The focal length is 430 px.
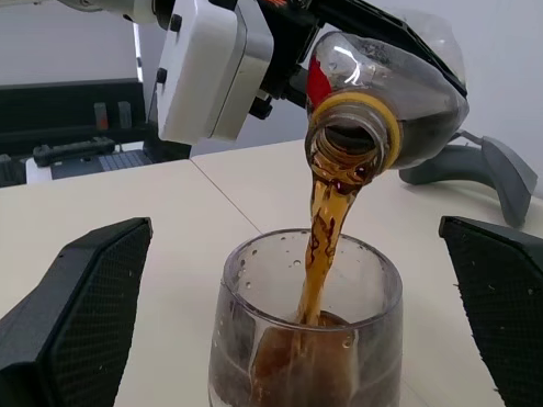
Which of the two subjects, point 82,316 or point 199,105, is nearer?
point 82,316

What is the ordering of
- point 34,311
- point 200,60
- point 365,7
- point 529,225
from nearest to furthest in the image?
point 34,311, point 200,60, point 365,7, point 529,225

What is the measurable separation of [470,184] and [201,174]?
0.392 m

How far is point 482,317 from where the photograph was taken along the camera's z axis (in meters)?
0.088

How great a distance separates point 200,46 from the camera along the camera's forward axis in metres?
0.119

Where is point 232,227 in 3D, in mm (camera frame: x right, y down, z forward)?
(-47, 28, 512)

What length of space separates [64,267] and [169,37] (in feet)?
0.329

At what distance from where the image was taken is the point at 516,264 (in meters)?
0.077

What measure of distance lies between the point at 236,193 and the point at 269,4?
17.66 inches

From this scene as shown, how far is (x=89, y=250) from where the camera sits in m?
0.073

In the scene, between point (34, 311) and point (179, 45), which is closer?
point (34, 311)

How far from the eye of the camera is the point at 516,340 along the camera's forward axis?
0.077 m

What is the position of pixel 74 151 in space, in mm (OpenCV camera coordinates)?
(-444, -116, 950)

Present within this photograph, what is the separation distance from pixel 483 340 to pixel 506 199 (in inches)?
19.68

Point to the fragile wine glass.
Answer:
[302,364]

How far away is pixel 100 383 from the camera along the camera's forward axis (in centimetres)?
7.1

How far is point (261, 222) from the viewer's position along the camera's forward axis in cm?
52.8

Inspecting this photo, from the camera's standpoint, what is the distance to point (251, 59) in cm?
12.4
